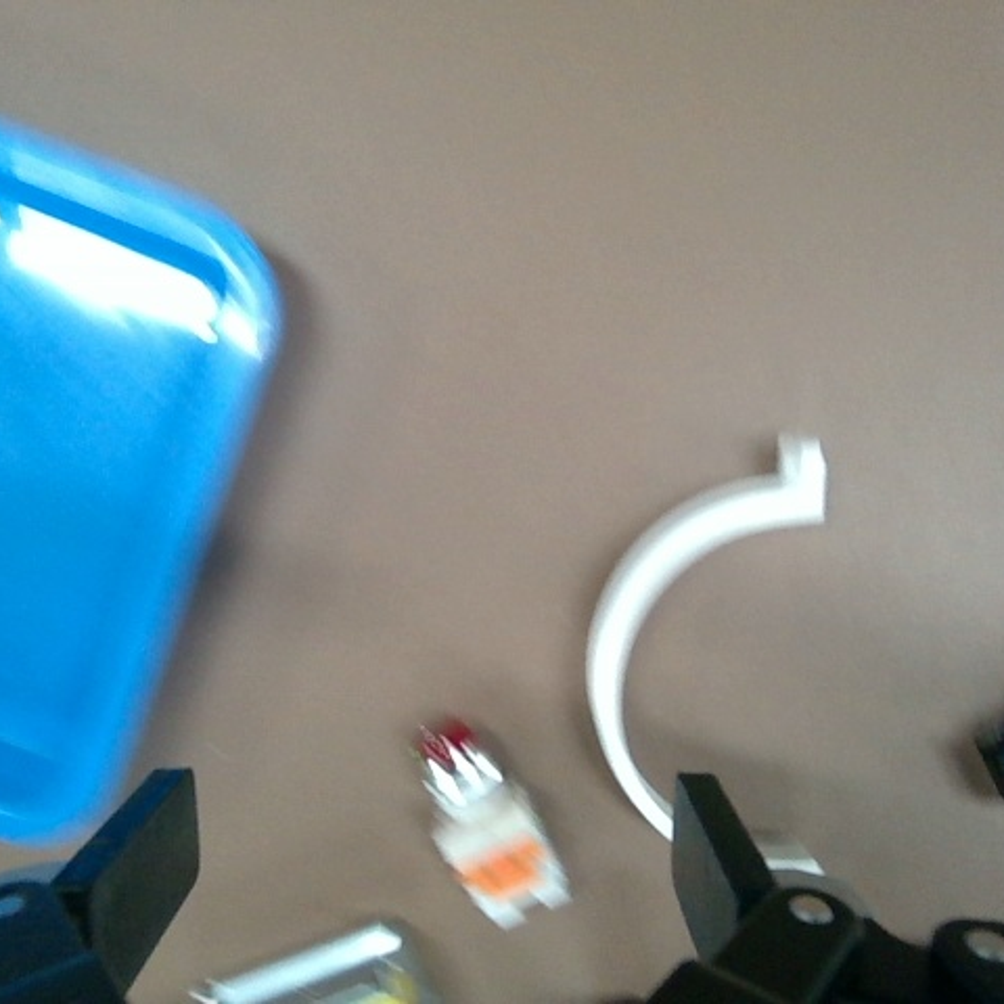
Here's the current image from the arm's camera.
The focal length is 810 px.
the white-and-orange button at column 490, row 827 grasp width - 0.041 metres.
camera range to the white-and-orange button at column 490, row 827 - 0.321 metres.
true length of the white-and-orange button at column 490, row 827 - 0.082 metres.
